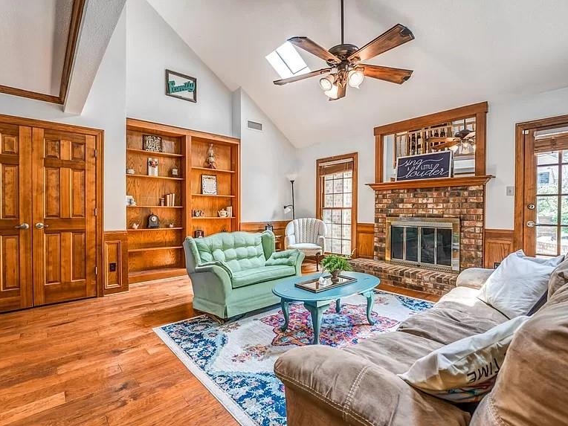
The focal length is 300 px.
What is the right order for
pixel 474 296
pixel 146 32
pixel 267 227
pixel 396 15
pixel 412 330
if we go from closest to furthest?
pixel 412 330 < pixel 474 296 < pixel 396 15 < pixel 146 32 < pixel 267 227

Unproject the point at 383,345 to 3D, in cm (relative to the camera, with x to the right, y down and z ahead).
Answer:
(52, 68, 155)

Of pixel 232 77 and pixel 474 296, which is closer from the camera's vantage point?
pixel 474 296

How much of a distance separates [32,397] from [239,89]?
539 centimetres

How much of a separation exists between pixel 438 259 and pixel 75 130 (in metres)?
5.37

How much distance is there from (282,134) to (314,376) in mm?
6061

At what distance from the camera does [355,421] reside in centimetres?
90

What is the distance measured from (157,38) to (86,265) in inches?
150

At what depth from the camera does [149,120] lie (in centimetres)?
491

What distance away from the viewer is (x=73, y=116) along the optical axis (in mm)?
3816

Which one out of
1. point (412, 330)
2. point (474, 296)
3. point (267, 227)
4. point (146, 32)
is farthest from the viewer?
point (267, 227)

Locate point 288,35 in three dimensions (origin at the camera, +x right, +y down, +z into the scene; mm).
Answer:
(72, -2611, 4421)

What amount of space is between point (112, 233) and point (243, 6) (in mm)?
3634

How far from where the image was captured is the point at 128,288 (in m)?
4.28

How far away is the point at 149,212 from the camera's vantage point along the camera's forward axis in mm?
5141

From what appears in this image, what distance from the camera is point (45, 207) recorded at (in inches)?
143

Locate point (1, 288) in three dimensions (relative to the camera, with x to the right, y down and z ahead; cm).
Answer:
(-318, 85, 338)

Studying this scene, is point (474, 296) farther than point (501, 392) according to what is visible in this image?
Yes

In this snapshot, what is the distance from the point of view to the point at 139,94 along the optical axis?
15.8 feet

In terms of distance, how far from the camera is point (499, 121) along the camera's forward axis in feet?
13.5

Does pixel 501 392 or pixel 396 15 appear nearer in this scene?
pixel 501 392

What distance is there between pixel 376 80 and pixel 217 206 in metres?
3.59

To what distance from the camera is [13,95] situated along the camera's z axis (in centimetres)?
343
